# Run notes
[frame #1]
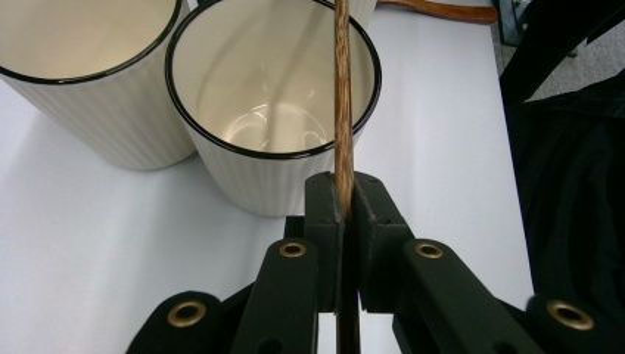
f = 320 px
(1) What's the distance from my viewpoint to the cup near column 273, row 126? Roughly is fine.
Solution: 0.22 metres
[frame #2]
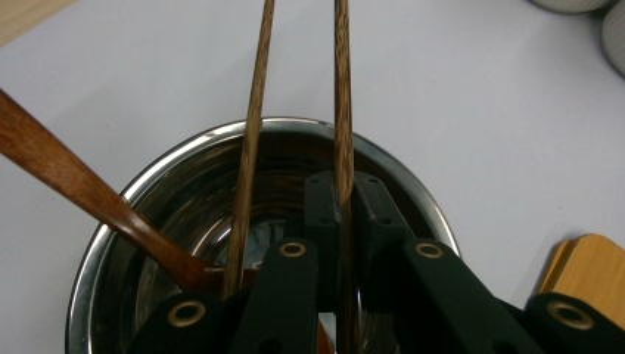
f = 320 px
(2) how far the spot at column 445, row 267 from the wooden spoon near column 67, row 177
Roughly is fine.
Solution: 0.12 metres
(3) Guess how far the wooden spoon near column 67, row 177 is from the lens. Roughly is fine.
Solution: 0.11 metres
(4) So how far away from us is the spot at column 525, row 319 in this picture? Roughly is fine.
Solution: 0.06 metres
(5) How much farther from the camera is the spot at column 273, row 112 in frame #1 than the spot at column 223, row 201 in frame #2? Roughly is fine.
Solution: 0.07 metres
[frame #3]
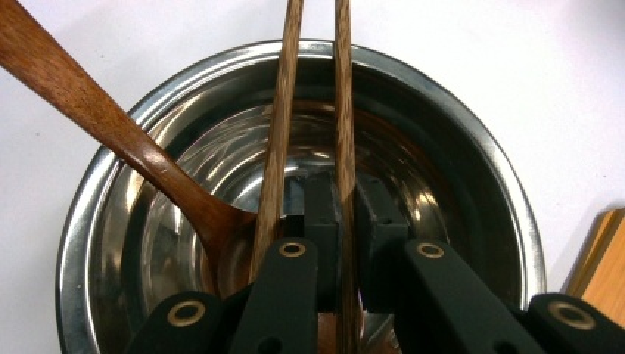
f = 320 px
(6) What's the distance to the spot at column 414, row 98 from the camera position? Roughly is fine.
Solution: 0.11 metres
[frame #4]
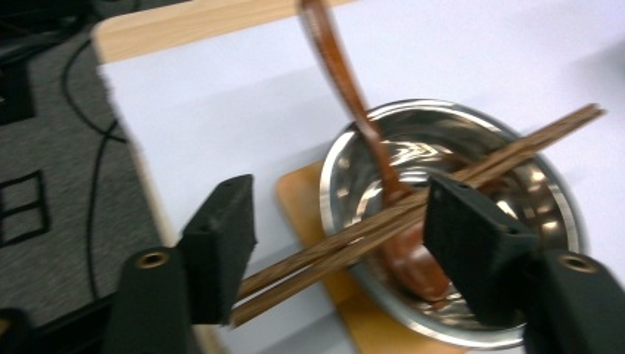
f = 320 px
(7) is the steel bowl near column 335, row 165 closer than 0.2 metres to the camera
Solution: Yes
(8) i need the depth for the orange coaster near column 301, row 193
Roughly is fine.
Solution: 0.21 metres
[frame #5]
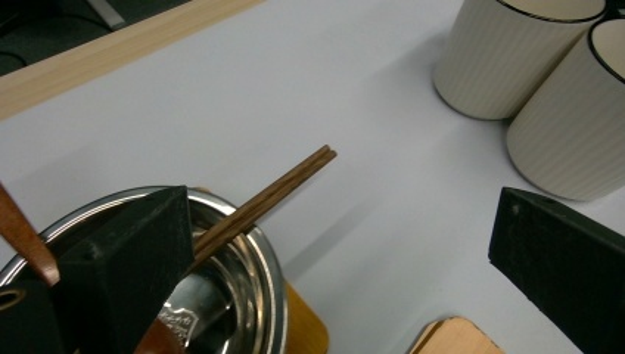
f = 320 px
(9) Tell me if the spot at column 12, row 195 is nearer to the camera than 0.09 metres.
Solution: No
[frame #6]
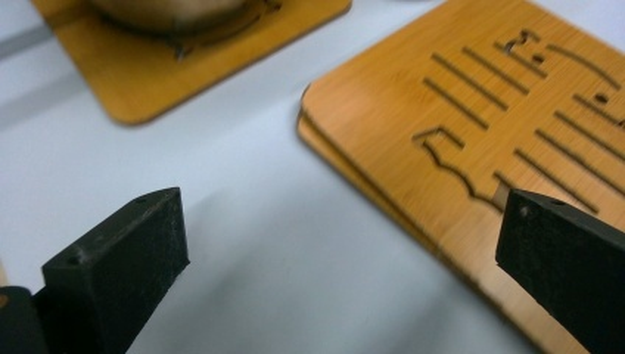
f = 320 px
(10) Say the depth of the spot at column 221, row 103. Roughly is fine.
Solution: 0.14 metres
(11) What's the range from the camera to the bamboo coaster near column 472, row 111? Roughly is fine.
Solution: 0.13 metres
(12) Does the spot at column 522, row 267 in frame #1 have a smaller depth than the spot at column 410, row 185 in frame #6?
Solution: No
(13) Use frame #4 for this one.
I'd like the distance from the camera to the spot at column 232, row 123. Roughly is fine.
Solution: 0.24 metres
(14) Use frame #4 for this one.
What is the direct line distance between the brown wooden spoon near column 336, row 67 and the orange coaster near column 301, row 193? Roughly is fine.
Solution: 0.08 metres
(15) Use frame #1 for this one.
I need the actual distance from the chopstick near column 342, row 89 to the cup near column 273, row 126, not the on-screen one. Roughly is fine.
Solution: 0.12 metres
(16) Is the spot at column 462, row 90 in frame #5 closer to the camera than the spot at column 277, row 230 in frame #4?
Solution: No
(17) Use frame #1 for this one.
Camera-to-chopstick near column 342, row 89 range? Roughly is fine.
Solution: 0.11 metres
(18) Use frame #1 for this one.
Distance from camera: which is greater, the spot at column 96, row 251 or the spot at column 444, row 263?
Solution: The spot at column 96, row 251
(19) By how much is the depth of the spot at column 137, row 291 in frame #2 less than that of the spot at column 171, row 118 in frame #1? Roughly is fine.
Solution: 0.04 metres
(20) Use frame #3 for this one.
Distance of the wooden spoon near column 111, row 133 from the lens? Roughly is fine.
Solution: 0.09 metres
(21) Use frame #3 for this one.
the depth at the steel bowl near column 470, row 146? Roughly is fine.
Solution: 0.11 metres
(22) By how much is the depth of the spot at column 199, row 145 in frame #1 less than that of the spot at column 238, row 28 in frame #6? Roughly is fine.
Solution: 0.03 metres
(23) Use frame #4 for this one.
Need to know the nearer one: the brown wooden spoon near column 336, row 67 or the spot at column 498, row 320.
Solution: The spot at column 498, row 320
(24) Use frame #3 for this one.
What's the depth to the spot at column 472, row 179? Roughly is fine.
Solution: 0.11 metres
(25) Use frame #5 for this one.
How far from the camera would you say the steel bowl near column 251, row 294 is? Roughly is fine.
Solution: 0.16 metres
